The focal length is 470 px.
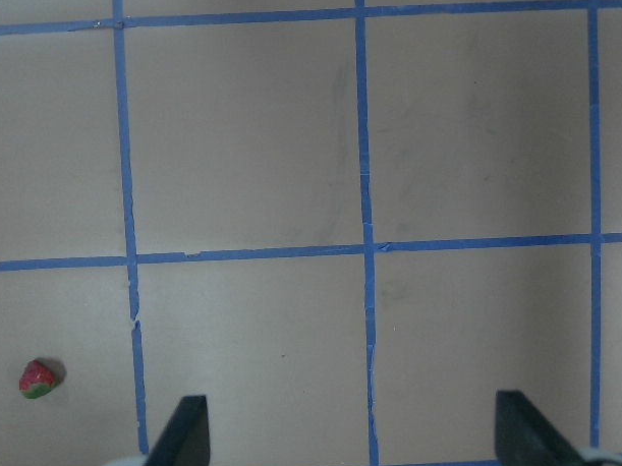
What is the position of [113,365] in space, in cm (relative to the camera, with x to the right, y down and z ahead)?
(-20.6, 13.9, 49.3)

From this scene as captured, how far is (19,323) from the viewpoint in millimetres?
488

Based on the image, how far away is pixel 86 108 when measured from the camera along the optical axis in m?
0.474

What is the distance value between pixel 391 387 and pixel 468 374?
0.083 metres

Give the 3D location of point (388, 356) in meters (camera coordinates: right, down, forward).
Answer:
(0.081, 0.130, 0.496)

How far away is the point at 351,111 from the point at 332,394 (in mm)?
294

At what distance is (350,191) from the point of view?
0.483 metres

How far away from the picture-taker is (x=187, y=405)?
0.457 feet

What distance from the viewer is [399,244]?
488 millimetres

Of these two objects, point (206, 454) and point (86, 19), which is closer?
point (206, 454)

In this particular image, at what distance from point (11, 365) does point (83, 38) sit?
0.344 metres

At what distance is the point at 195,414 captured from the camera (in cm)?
13.3

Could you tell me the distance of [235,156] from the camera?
0.479m

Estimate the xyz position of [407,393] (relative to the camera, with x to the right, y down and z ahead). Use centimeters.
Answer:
(10.2, 17.0, 49.9)

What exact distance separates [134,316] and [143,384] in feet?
0.235

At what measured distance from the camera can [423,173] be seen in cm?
48.3

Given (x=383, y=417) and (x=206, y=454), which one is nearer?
(x=206, y=454)

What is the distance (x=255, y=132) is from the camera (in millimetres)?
478

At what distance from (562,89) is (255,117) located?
12.33 inches

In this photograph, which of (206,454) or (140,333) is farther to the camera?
(140,333)

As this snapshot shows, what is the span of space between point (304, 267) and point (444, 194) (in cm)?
16.1
